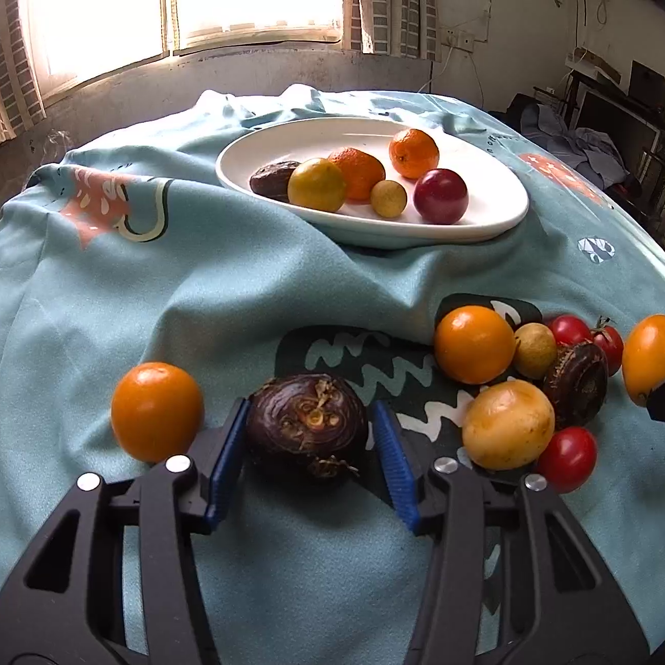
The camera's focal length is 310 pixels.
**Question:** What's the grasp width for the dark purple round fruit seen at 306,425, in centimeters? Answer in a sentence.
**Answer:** The true width of the dark purple round fruit seen at 306,425 is 4.1 cm.

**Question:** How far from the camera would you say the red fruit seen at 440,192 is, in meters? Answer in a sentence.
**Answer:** The z-distance from the camera to the red fruit seen at 440,192 is 0.178 m.

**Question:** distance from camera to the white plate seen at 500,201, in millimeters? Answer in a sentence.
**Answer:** In this image, the depth of the white plate seen at 500,201 is roughly 206 mm.

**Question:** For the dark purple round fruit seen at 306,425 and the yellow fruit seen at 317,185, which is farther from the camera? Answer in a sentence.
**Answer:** Of the pair the dark purple round fruit seen at 306,425 and the yellow fruit seen at 317,185, the one farther out is the yellow fruit.

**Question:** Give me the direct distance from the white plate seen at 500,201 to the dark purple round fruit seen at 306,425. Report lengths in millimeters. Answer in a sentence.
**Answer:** Going straight from the white plate seen at 500,201 to the dark purple round fruit seen at 306,425 covers 229 mm.

